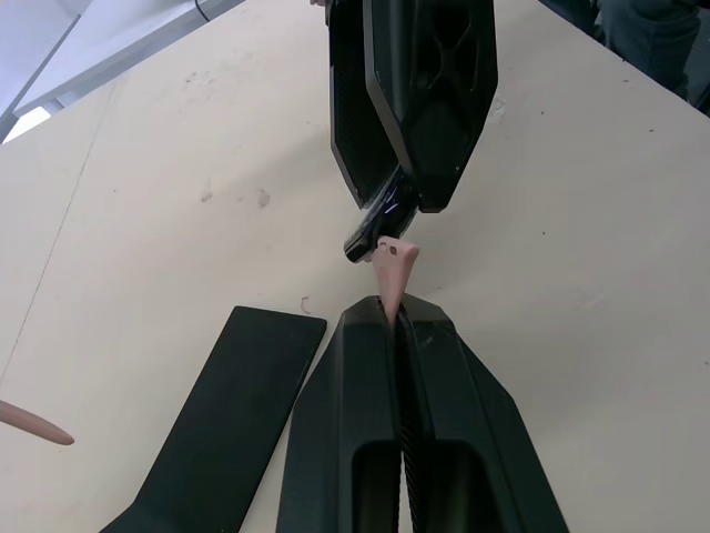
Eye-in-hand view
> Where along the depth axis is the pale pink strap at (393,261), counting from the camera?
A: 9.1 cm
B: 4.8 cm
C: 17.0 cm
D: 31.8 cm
A: 9.1 cm
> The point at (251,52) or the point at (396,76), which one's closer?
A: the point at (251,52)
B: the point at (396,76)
B: the point at (396,76)
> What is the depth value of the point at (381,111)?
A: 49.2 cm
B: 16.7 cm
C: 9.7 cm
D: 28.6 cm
C: 9.7 cm
